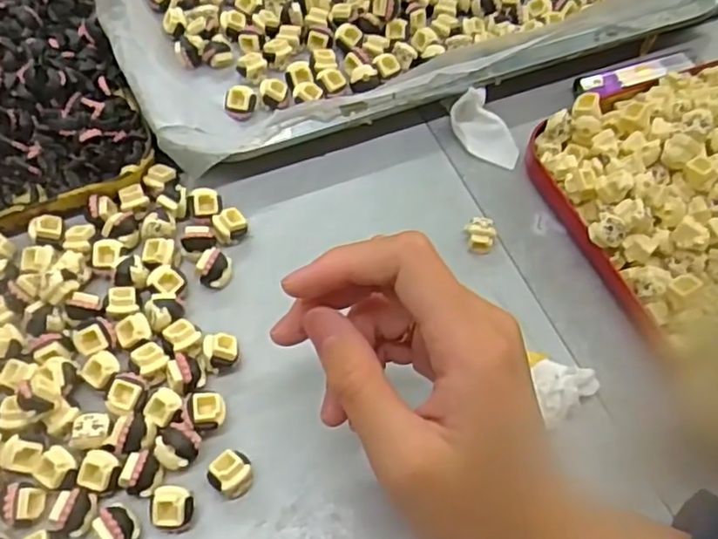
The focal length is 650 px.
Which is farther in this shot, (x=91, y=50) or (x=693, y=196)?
(x=91, y=50)

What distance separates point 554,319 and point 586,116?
107 millimetres

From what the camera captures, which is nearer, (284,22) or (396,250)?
(396,250)

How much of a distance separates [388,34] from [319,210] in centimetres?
12.4

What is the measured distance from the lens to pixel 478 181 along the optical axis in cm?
34.1

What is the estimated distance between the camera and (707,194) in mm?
303

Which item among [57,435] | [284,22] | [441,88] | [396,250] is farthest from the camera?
[284,22]

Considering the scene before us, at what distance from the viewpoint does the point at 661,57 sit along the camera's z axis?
0.386 metres

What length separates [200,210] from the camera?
0.314 metres

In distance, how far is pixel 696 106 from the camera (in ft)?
1.074

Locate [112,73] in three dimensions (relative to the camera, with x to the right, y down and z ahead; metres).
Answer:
(-0.133, -0.105, 0.350)

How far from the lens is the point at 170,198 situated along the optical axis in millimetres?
312

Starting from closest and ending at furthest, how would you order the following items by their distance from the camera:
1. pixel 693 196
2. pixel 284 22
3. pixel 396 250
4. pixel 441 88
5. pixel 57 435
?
pixel 396 250, pixel 57 435, pixel 693 196, pixel 441 88, pixel 284 22

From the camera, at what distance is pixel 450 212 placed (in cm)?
33.0

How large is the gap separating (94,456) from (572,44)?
31.7cm

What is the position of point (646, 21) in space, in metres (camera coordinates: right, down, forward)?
(0.168, -0.144, 0.378)

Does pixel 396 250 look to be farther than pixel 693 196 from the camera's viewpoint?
No

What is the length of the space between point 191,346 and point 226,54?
0.176m

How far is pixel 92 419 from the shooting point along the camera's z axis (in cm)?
25.7

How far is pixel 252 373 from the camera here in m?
0.282

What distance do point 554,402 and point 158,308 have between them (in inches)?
6.76

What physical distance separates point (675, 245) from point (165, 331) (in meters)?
0.232

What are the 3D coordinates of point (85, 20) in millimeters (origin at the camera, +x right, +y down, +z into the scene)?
(-149, -135, 353)
